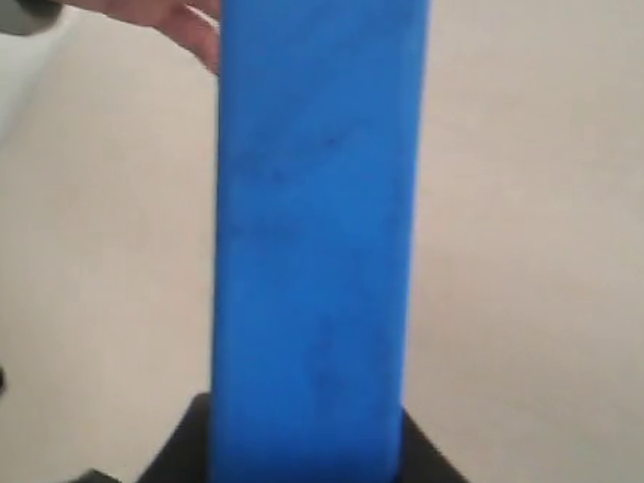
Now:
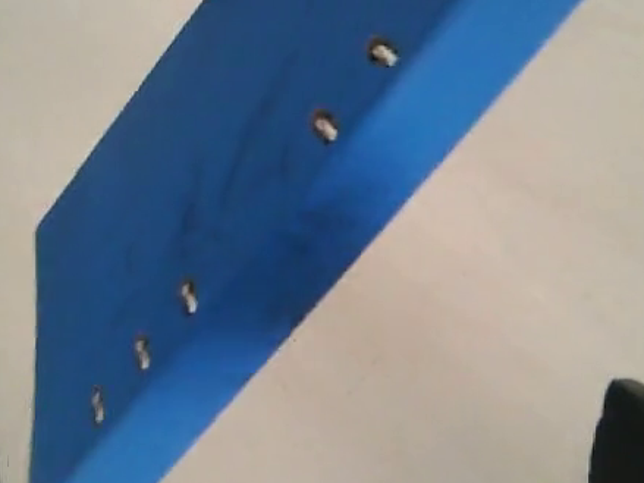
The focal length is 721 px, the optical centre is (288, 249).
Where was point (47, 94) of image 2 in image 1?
[68, 206]
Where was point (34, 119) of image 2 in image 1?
[61, 232]
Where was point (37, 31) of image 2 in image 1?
[52, 155]
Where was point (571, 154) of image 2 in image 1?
[543, 49]
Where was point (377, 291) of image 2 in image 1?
hidden
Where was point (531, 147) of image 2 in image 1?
[500, 60]
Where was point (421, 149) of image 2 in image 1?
moved
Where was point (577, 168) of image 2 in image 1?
[552, 59]
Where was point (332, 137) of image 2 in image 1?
moved
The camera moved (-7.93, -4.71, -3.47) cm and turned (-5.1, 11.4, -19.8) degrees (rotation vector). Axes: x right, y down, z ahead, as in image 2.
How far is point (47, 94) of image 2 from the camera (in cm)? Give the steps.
Match in image 1: (68, 206)
Lens distortion: small
With the camera's turn undone = (68, 206) rotated by (5.1, -11.4, 19.8) degrees = (-60, 30)
Parallax in x = -60 − 47 = -107 px
Pixels from centre = -60 − 288 = -348 px
Depth = (focal length × move right − pixels from centre × move ahead) ÷ parallax = (721 × (-7.93) − (-348) × (-3.47)) ÷ (-107) = (-5717.53 − 1207.56) ÷ (-107) = -6925.09 ÷ (-107) = 64.7 cm
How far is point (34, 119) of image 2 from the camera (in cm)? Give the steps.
Match in image 1: (61, 232)
Lens distortion: small
With the camera's turn undone = (61, 232) rotated by (5.1, -11.4, 19.8) degrees = (-77, 54)
Parallax in x = -77 − 34 = -111 px
Pixels from centre = -77 − 288 = -365 px
Depth = (focal length × move right − pixels from centre × move ahead) ÷ parallax = (721 × (-7.93) − (-365) × (-3.47)) ÷ (-111) = (-5717.53 − 1266.55) ÷ (-111) = -6984.08 ÷ (-111) = 62.9 cm
